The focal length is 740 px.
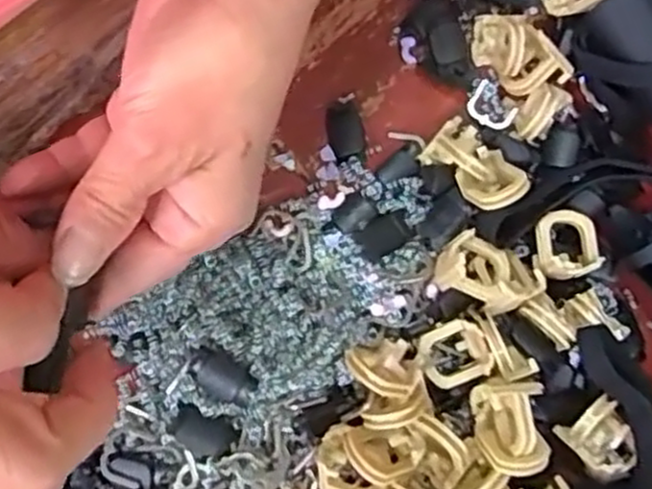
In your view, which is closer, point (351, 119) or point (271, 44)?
point (271, 44)

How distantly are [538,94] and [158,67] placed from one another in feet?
0.53

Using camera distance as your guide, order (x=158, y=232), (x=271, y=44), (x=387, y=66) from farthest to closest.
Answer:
(x=387, y=66) → (x=158, y=232) → (x=271, y=44)

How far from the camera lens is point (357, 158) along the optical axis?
289 mm

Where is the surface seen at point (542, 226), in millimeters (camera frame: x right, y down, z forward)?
(81, -8, 286)

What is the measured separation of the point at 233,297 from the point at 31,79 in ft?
0.37

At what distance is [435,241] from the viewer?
0.29 meters

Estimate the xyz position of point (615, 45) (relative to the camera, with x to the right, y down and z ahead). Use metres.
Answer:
(0.109, -0.076, 0.278)

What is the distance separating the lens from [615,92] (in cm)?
28.5

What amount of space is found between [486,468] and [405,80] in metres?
0.15

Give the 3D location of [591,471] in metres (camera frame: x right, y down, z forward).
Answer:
(0.097, 0.082, 0.292)

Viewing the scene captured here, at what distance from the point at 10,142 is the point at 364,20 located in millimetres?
148

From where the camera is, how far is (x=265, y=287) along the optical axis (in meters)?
0.28

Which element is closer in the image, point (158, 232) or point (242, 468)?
point (158, 232)

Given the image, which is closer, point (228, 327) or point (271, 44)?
point (271, 44)

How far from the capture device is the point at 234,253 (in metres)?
0.28

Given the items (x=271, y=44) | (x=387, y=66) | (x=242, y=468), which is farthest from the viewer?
(x=387, y=66)

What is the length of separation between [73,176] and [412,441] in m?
0.15

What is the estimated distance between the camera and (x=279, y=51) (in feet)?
0.67

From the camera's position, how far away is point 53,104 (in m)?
0.27

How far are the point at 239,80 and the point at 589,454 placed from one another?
0.19 metres

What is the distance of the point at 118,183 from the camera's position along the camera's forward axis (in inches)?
8.03

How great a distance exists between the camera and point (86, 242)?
209 mm
